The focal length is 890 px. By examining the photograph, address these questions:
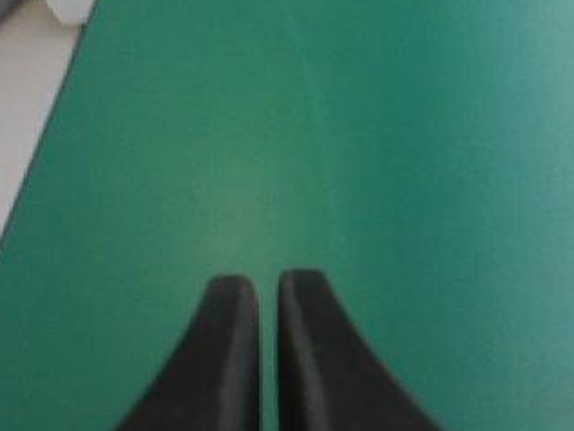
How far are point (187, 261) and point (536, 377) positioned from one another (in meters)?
0.142

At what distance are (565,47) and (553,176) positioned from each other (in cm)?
6.9

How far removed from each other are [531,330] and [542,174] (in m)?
0.070

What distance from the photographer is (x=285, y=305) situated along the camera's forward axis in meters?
0.110

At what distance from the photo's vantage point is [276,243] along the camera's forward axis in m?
0.379

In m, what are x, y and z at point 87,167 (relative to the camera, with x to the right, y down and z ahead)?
(-0.090, -0.022, 0.402)

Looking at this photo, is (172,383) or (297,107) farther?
(297,107)

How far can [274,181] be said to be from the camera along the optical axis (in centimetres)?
39.2

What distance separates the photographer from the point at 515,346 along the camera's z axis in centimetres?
35.7

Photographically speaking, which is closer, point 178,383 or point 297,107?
point 178,383

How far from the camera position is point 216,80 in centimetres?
41.8

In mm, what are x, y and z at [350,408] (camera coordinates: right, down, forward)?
(6, 18, 86)

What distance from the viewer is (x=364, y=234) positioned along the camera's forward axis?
0.380 m

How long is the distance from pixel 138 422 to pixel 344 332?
0.025 meters

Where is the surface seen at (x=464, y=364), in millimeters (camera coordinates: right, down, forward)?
(68, 56, 358)

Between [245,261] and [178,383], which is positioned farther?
[245,261]

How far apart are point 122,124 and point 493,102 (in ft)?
0.558

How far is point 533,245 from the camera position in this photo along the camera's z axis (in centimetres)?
37.4

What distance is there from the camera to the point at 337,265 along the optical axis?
37.4 cm

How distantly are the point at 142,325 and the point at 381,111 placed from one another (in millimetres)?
142

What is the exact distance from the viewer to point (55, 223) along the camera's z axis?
390 millimetres
